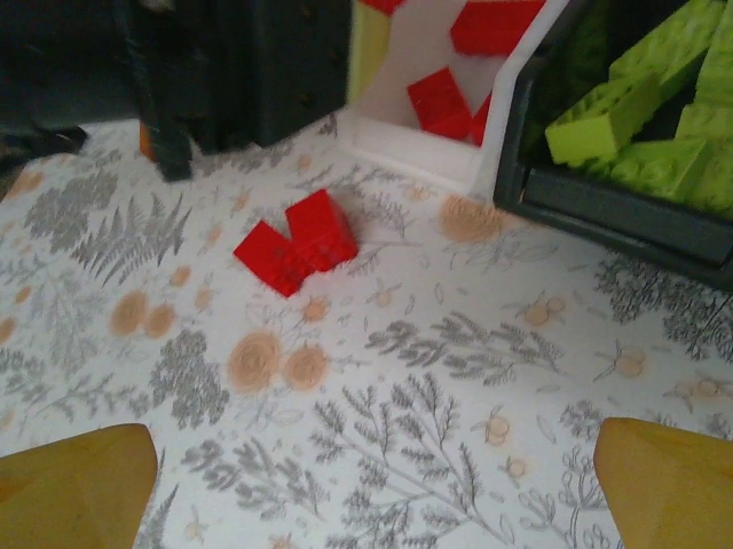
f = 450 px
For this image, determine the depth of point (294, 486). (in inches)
9.7 inches

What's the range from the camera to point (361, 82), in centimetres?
17.0 centimetres

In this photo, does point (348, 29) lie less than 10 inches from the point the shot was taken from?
Yes

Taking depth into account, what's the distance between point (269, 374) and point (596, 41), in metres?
0.265 metres

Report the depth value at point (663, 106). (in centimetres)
24.6 centimetres

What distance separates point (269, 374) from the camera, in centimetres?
28.7 centimetres

